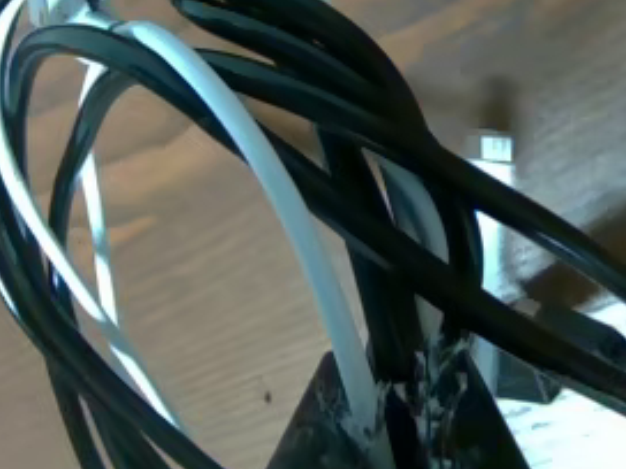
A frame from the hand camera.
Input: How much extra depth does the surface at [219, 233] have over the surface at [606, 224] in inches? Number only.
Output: 2.3
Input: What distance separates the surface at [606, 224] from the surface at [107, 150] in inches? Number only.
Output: 6.4
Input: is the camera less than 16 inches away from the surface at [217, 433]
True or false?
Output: True
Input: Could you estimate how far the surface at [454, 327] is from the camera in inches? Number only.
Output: 3.7
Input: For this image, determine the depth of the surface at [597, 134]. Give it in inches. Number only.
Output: 7.1
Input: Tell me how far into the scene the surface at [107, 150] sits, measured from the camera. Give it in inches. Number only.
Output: 10.1
